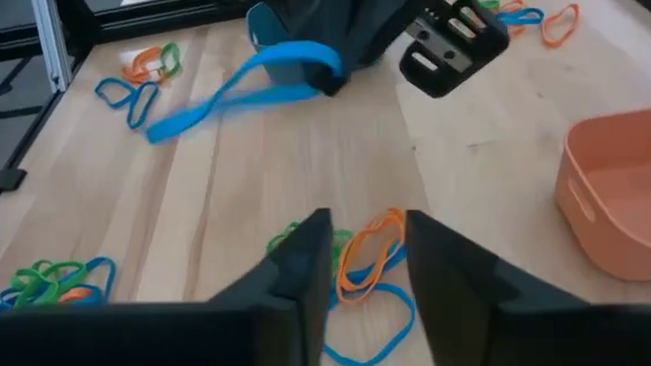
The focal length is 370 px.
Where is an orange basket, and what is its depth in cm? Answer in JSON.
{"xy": [627, 186], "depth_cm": 27.6}
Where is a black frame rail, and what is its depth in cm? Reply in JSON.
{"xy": [216, 2], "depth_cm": 53.4}
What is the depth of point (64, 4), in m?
0.506
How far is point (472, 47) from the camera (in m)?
0.203
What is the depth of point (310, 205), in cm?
31.2
